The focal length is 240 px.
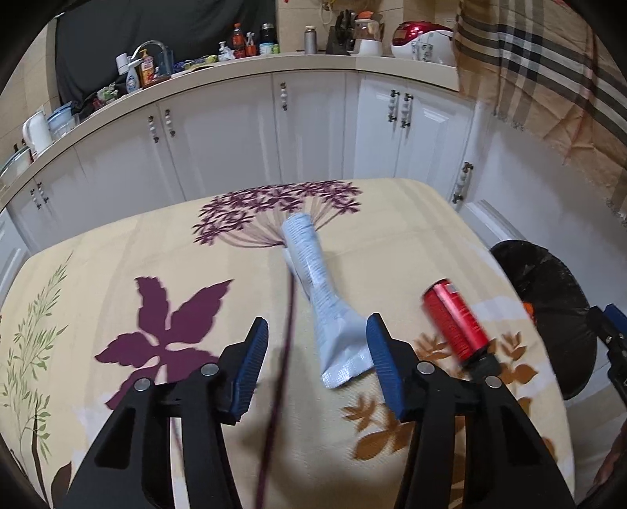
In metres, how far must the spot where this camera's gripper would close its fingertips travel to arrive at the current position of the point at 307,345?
0.02

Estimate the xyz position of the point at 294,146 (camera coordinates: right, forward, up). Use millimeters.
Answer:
(-97, 929, 492)

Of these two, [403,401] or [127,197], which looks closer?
[403,401]

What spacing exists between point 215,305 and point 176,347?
0.04 metres

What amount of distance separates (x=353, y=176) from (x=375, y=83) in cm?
51.3

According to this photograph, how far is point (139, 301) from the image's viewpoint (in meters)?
0.16

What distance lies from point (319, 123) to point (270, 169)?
0.967 feet

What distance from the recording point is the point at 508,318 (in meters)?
0.14

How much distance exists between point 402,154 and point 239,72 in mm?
643

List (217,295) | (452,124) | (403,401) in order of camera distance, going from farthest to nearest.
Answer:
(452,124) → (217,295) → (403,401)

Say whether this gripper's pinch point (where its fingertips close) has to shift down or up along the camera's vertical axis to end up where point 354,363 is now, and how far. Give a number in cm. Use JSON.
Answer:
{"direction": "down", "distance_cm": 2.1}

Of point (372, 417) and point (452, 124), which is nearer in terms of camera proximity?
point (372, 417)

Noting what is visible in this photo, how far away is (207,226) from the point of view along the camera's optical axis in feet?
0.70

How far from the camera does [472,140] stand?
0.42 m

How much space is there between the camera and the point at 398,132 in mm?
687

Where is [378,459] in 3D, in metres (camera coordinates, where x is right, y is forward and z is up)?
(0.031, 0.089, -0.100)

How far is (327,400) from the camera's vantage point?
0.11 m

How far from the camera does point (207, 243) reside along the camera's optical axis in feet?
0.65

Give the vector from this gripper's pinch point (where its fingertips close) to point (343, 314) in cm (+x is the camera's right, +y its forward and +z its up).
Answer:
(1.5, 0.1, 0.6)

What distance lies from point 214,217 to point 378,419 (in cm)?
22.1

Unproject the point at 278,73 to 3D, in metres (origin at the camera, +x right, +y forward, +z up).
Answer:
(-0.142, 0.673, 0.699)

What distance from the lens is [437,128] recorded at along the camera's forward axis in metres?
0.52

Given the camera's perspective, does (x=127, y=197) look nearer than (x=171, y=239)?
No

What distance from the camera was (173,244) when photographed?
0.653ft

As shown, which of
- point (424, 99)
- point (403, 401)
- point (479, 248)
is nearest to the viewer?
point (403, 401)

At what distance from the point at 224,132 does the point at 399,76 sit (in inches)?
26.03

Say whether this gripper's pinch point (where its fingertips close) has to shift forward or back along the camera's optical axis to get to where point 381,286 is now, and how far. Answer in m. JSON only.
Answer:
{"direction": "forward", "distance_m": 0.032}
